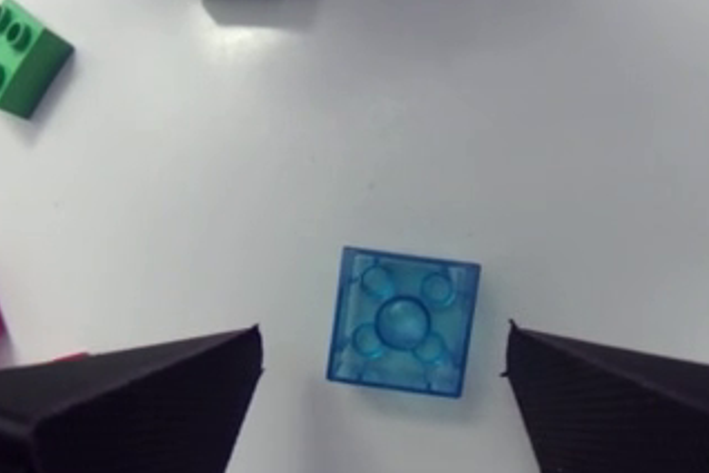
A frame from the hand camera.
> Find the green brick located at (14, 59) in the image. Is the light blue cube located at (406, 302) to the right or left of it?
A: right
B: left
A
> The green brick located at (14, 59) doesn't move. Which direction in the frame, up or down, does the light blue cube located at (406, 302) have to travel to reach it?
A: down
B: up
B
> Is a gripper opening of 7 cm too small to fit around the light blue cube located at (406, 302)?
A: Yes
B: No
B
